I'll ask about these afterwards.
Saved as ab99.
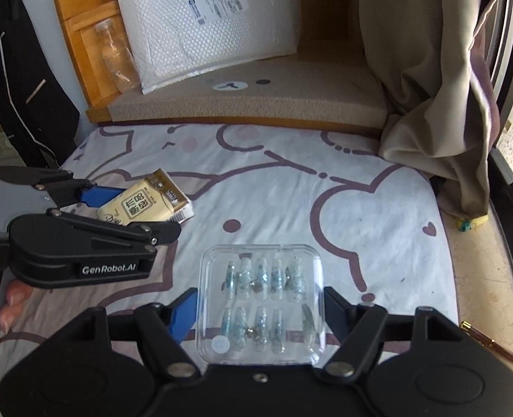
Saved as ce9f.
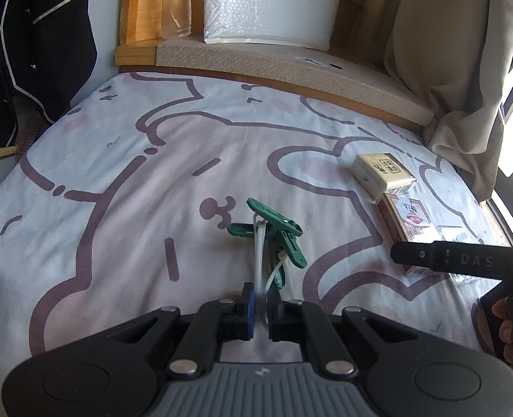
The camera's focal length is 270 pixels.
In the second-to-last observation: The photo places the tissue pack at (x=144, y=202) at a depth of 19.9 centimetres.
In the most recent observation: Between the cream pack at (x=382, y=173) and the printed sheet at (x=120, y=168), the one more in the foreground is the printed sheet.
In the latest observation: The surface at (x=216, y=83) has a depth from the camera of 40.6 centimetres.
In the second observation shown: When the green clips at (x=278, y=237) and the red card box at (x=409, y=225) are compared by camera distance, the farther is the red card box.
